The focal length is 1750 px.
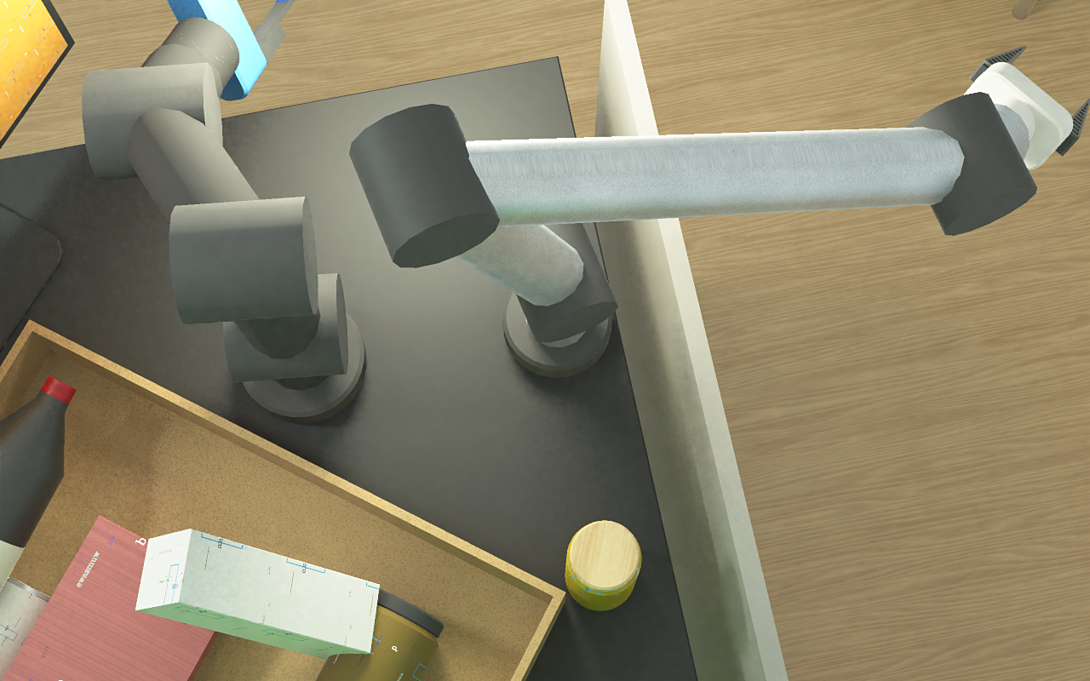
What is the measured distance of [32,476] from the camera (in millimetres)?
1643

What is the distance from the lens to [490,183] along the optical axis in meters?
1.301

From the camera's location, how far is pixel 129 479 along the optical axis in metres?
1.772

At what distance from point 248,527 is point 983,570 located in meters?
1.346

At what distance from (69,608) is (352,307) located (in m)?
0.417

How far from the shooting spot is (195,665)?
65.43 inches

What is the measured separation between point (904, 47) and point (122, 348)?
159.8 centimetres

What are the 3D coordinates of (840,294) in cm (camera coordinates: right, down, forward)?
(47.4, -7.4, 279.9)

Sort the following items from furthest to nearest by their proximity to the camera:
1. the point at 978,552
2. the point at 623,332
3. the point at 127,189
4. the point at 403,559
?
1. the point at 978,552
2. the point at 623,332
3. the point at 127,189
4. the point at 403,559

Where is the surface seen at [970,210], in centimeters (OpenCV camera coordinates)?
(35.6, -10.9, 146.2)

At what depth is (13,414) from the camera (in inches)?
65.66

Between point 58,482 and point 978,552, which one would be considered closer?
point 58,482

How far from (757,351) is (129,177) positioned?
4.570ft

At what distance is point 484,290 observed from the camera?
1831 millimetres

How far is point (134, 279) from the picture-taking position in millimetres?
1834

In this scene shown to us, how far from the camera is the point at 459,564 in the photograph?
174.9 cm
